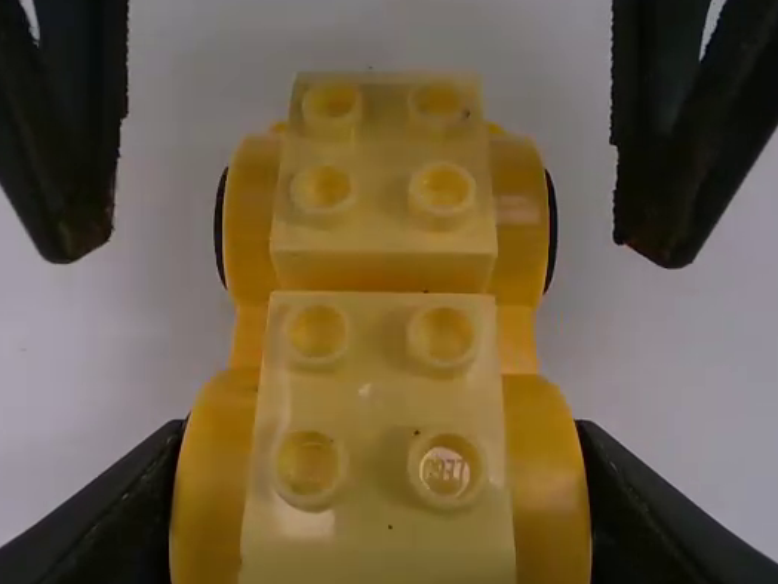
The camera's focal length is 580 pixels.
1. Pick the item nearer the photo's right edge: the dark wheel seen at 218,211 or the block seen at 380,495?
the block
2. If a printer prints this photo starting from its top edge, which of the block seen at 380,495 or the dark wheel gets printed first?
the dark wheel
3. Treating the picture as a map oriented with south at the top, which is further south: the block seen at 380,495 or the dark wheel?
the dark wheel
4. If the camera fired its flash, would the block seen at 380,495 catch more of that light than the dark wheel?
yes
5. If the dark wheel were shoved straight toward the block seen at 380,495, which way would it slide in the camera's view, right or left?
right
